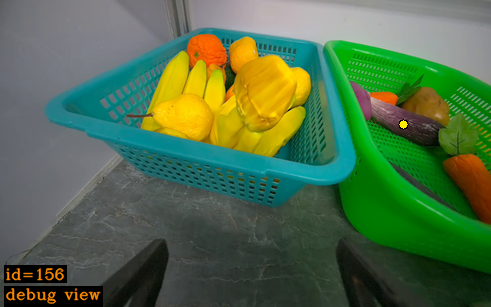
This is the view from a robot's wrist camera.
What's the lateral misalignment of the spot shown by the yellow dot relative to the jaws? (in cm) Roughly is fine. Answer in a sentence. Seen from the wrist camera, the spot shown by the yellow dot is offset from the fingertips by 27 cm right.
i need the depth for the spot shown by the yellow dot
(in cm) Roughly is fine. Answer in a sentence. The spot shown by the yellow dot appears at a camera distance of 29 cm.
